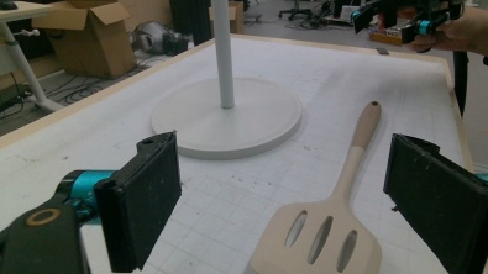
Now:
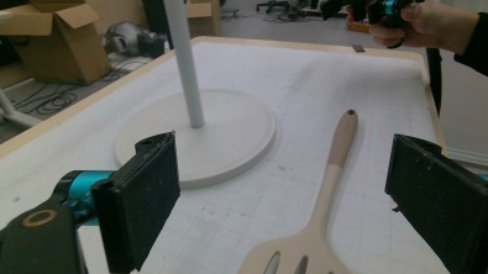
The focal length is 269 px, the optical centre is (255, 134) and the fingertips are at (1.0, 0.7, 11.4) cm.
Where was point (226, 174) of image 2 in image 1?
[255, 149]
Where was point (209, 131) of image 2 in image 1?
[238, 112]
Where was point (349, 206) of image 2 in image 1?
[370, 183]
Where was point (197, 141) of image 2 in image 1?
[226, 119]
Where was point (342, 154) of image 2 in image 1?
[365, 139]
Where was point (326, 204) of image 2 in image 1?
[349, 179]
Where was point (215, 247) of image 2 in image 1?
[244, 208]
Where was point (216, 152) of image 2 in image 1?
[245, 130]
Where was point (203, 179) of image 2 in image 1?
[233, 151]
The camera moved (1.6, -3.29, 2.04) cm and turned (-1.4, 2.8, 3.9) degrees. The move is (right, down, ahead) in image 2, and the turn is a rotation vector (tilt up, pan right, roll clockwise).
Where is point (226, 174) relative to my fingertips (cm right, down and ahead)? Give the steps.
Match in image 1: (255, 149)
Lens distortion: small
Without the rotation = (255, 149) rotated by (1.4, -2.8, -3.9) degrees = (243, 143)
Disparity in y = 143 - 174 = -31 px
Pixels from centre = 143 - 134 = 9 px
Depth = (focal length * move down - pixels from centre * move ahead) / disparity = (269 * (-3.29) - 9 * 2.04) / (-31) = (-885.01 - 18.36) / (-31) = -903.37 / (-31) = 29.1 cm
Right of the camera = (x - centre x) * depth / focal length = (226 - 255) * 29.1 / 269 = -3.1 cm
Down from the camera = (y - centre y) * depth / focal length = (174 - 134) * 29.1 / 269 = 4.3 cm
Offset = (right, down, depth) - fingertips = (-3.1, 4.3, 29.1) - (1.0, 0.7, 11.4) = (-4.1, 3.6, 17.7) cm
Between the fingers? no
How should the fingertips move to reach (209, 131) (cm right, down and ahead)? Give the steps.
Match in image 1: (238, 112)
Lens distortion: small
Without the rotation = (238, 112) rotated by (1.4, -2.8, -3.9) degrees = (223, 107)
Disparity in y = 107 - 131 = -24 px
Pixels from centre = 107 - 134 = -27 px
Depth = (focal length * move down - pixels from centre * move ahead) / disparity = (269 * (-3.29) - (-27) * 2.04) / (-24) = (-885.01 - (-55.08)) / (-24) = -829.93 / (-24) = 34.6 cm
Right of the camera = (x - centre x) * depth / focal length = (209 - 255) * 34.6 / 269 = -5.9 cm
Down from the camera = (y - centre y) * depth / focal length = (131 - 134) * 34.6 / 269 = -0.4 cm
Offset = (right, down, depth) - fingertips = (-5.9, -0.4, 34.6) - (1.0, 0.7, 11.4) = (-6.9, -1.1, 23.2) cm
Between the fingers? no
